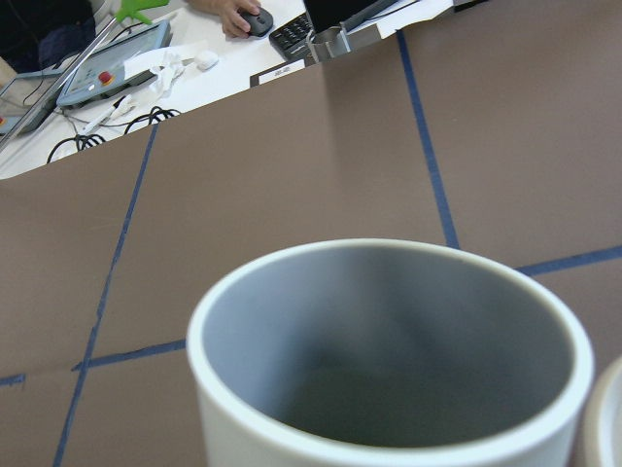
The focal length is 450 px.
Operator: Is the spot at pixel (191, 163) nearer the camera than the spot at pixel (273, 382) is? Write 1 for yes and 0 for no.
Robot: 0
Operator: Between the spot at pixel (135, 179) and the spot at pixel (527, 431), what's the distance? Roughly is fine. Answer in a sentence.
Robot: Measured point to point, the spot at pixel (135, 179) and the spot at pixel (527, 431) are 26 inches apart.
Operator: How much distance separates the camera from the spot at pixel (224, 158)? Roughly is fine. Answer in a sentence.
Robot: The estimated depth of the spot at pixel (224, 158) from the camera is 24 inches.
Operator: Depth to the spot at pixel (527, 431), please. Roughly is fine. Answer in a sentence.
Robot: Relative to the camera, the spot at pixel (527, 431) sits at a depth of 4 inches.
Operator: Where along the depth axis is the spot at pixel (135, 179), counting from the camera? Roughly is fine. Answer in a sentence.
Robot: In camera coordinates, the spot at pixel (135, 179) has a depth of 26 inches.
